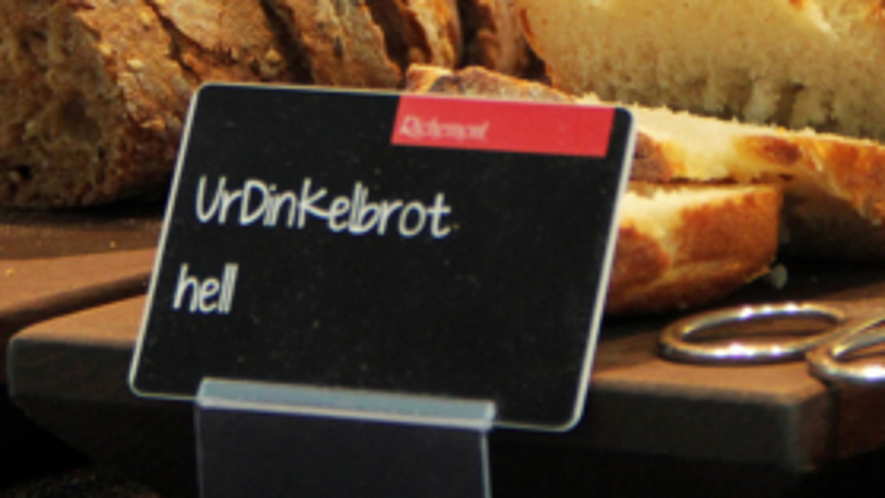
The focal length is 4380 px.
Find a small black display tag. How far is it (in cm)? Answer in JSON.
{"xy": [385, 245], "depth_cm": 87.9}
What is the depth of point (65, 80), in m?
1.009
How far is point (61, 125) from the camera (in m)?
1.017
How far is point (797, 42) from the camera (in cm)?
94.5
